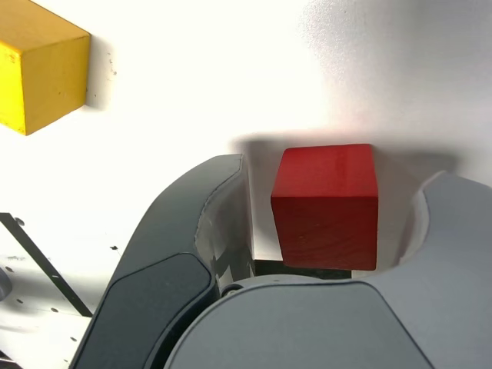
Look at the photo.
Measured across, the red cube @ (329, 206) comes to 40 mm.
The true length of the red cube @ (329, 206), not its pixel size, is 55 mm.
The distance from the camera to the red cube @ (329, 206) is 114 mm.
